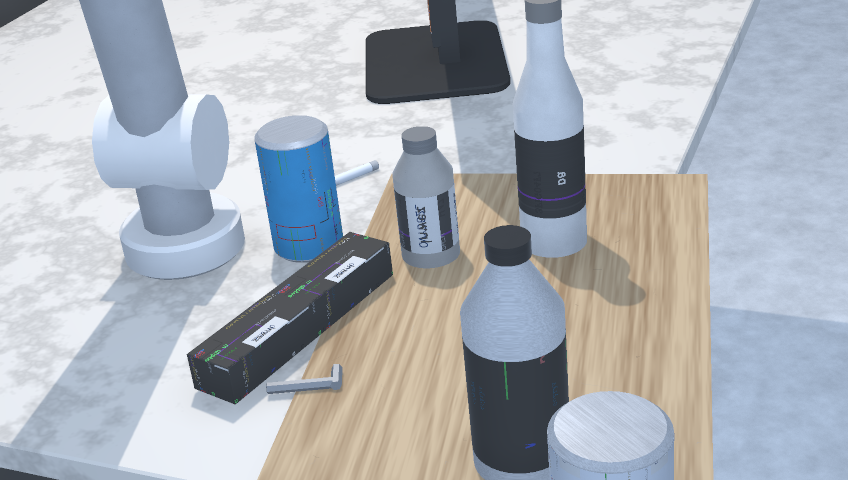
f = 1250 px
Q: Estimate the distance from the camera to the box near (289, 317). Report lengths in m. Digits only.
A: 1.01
Q: What distance separates the bottle near (513, 359) from the camera? Report lengths in m. Digits only.
A: 0.80
Q: Guess how far the point at (451, 28) is from the lens. Report lengths in m. Digits only.
A: 1.49
Q: Find the distance between the bottle near (513, 359) and the box near (289, 317). Report lengths in m. Digits only.
A: 0.26
Q: Compare the depth of the monitor near (429, 69) and the point at (568, 171); which is closer to the camera?
A: point at (568, 171)
